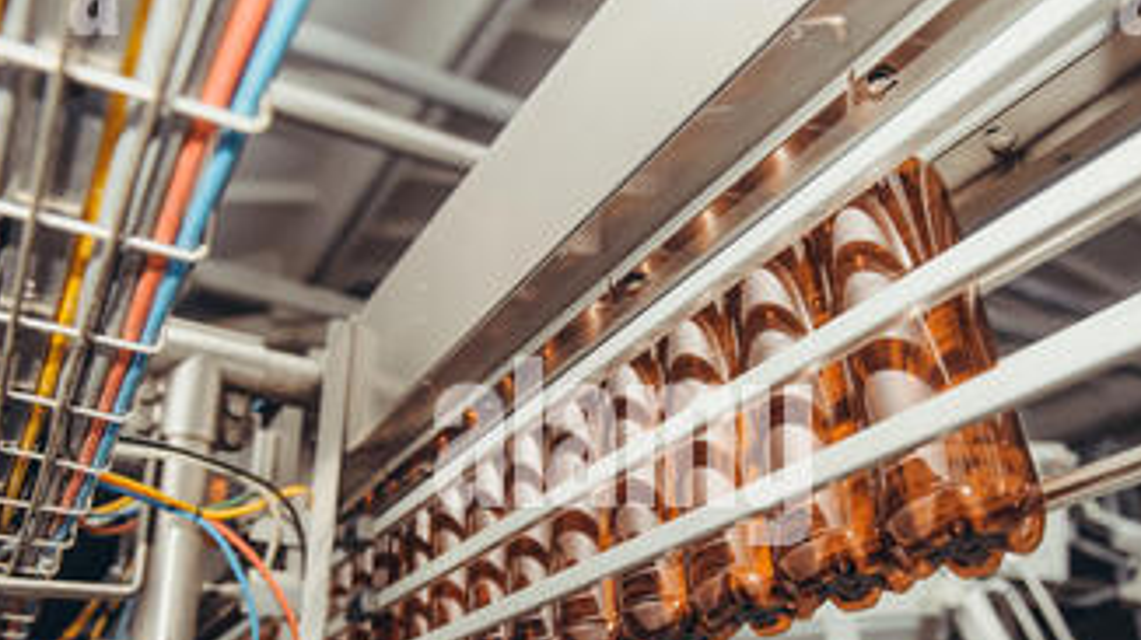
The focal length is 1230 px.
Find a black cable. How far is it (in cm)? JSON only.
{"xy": [232, 473], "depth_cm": 129.0}
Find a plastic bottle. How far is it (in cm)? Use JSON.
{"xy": [922, 365], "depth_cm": 91.3}
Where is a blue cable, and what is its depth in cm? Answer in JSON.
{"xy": [225, 554], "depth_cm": 137.7}
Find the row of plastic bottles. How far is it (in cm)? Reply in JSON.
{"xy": [705, 470], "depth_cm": 101.0}
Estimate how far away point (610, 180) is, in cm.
103.1
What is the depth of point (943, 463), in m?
0.89
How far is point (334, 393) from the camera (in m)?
1.45
